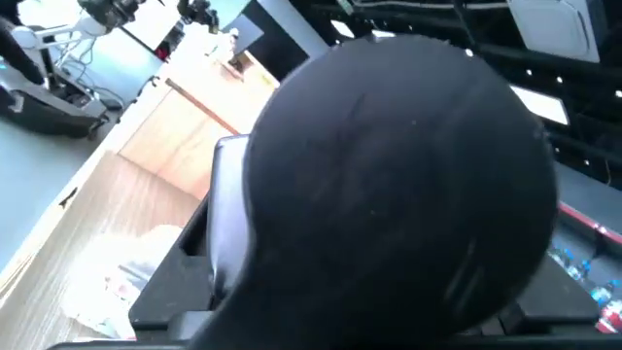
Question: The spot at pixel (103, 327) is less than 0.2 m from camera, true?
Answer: No

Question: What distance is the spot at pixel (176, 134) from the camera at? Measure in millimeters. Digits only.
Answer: 898

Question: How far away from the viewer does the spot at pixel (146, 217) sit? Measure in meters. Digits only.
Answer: 0.799

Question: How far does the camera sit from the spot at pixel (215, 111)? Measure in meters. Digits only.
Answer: 0.939

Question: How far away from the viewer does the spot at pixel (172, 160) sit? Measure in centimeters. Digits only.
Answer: 92.4

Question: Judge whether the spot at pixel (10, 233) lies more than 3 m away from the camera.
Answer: No

